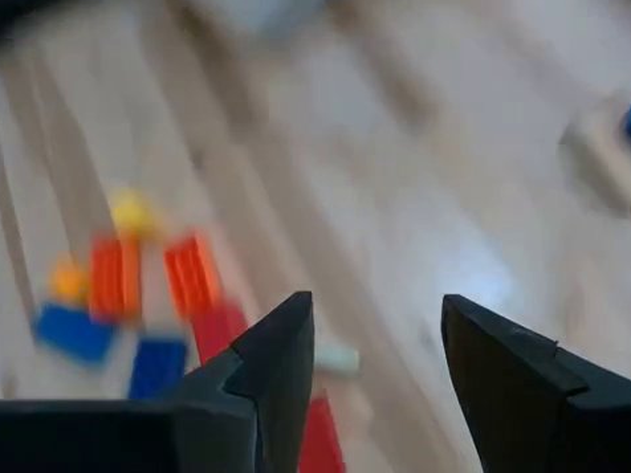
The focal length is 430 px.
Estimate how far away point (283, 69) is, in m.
0.406
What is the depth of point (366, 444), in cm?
28.4
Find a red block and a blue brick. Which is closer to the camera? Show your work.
Red block: pixel (313, 452), depth ≈ 27.8 cm
Blue brick: pixel (77, 335), depth ≈ 32.9 cm
Comparison: 27.8 < 32.9
Closer: red block
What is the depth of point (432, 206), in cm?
33.1
